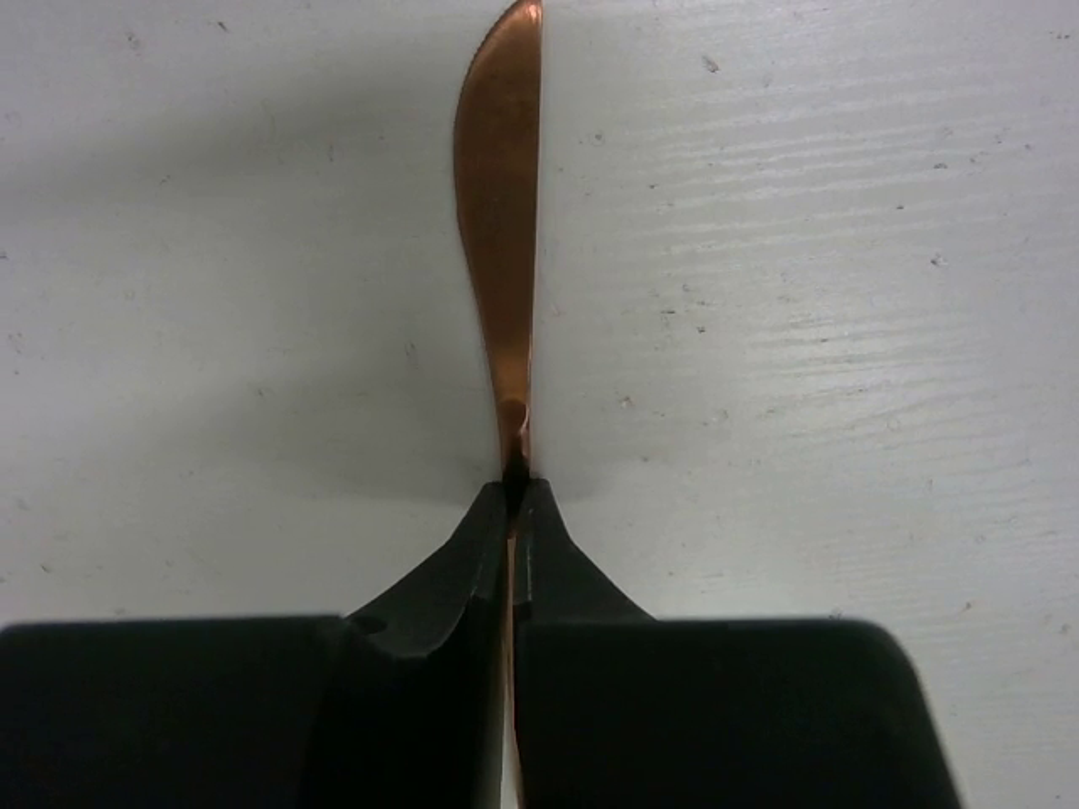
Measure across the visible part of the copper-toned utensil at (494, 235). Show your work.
True size ≈ 1.4 cm
Opposite edges: (461, 235), (535, 237)
Size in pixels = √((535 − 461)² + (237 − 235)²) = 74 px
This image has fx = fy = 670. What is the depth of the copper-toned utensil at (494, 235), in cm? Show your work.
Depth = focal length × true size ÷ size in pixels = 670 × 1.4 ÷ 74 = 12.7 cm
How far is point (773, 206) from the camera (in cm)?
12.0
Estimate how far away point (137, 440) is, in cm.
14.8
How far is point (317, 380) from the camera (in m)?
0.14
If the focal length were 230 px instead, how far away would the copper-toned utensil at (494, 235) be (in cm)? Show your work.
Depth = focal length × true size ÷ size in pixels = 230 × 1.4 ÷ 74 = 4.4 cm
